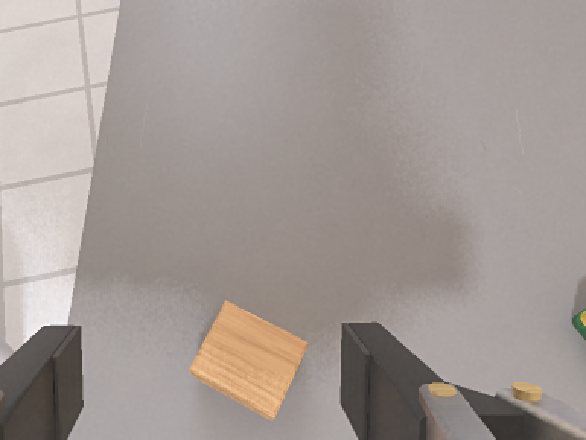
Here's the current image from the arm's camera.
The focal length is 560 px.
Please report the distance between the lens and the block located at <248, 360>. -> 20.8 centimetres
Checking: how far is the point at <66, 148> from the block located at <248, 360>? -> 14.7 centimetres
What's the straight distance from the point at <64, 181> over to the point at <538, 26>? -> 26.2 centimetres
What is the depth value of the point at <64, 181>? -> 26.5 centimetres
